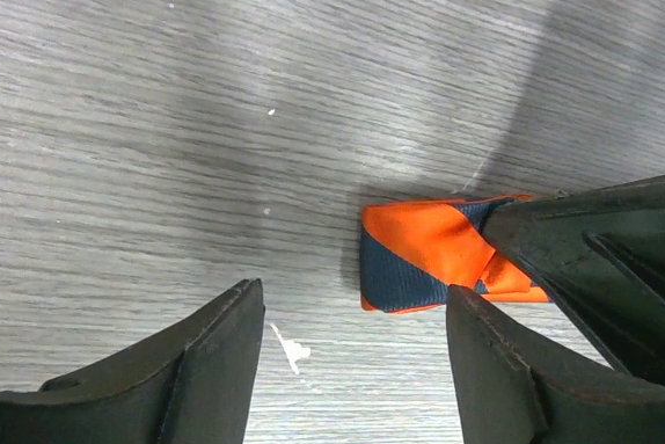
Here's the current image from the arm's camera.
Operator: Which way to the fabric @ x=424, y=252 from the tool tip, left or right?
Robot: right
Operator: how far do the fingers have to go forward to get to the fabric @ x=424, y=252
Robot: 16 millimetres
